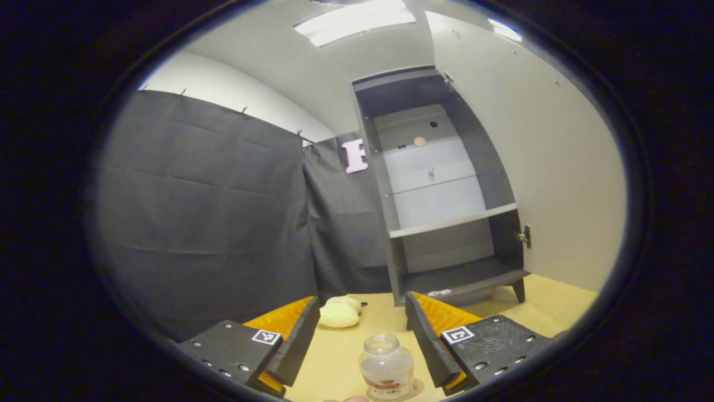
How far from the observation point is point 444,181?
668 millimetres

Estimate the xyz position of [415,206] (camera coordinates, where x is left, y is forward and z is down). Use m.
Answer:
(-0.240, 0.704, 0.014)

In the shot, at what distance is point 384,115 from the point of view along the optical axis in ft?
2.68

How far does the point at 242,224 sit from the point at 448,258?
3.495 feet

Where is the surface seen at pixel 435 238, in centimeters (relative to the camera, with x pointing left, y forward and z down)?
(-31.2, 64.8, 15.9)

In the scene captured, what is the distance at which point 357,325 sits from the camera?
0.52 m

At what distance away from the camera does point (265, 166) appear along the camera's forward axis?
1.17 meters

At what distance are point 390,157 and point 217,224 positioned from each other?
97.6cm

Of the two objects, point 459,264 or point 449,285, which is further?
point 459,264

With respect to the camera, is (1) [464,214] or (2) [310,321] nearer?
(2) [310,321]

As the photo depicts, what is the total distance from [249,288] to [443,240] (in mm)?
994

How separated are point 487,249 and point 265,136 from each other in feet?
5.57

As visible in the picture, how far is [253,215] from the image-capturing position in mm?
956

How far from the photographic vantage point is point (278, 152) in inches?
52.47

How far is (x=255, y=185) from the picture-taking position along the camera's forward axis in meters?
1.05

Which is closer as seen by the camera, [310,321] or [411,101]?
[310,321]

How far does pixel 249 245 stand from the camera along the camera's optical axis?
2.818ft
